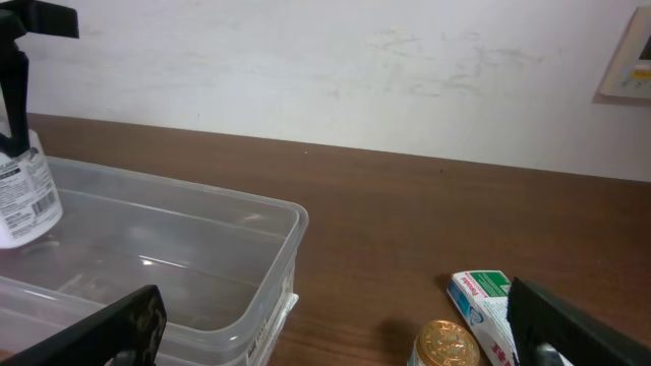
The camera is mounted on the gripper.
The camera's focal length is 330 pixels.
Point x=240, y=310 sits 29.3 centimetres from the camera.
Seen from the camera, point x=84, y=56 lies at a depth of 62.8 centimetres.
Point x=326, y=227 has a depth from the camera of 41.3 centimetres.
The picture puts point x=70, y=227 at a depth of 33.7 centimetres.
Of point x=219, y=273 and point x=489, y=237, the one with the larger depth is point x=489, y=237.
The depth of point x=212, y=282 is 31.9 centimetres.
